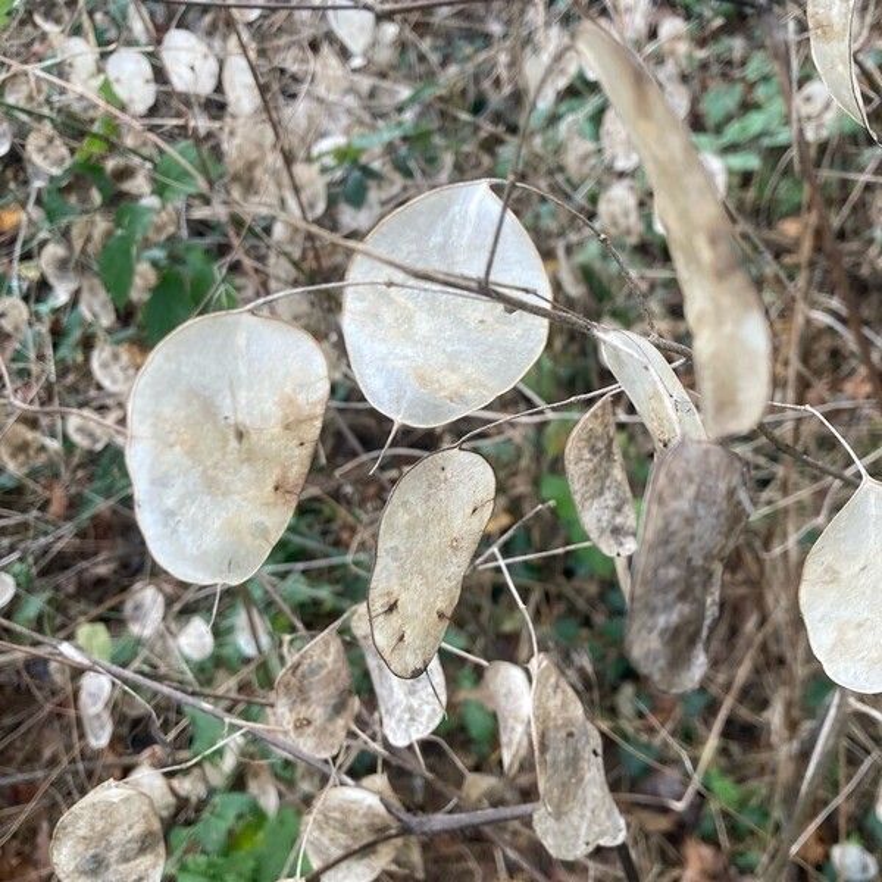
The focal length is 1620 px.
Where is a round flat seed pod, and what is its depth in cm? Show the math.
Pixel: (224, 443)
Endpoints: (188, 581), (253, 316)
Apparent size = √((253 - 188)² + (581 - 316)²) = 273 px
Physical size ≈ 4.0 cm
Distance from the camera = focal length · physical size / apparent size = 1620 · 4.0 / 273 = 23.7 cm
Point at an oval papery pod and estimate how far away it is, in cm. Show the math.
Pixel: (691, 241)
Endpoints: (591, 21), (756, 421)
Apparent size = √((756 - 591)² + (421 - 21)²) = 433 px
Physical size ≈ 4.9 cm
Distance from the camera = focal length · physical size / apparent size = 1620 · 4.9 / 433 = 18.3 cm
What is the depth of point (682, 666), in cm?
22.5
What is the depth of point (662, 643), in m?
0.219
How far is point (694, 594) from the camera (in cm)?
21.5
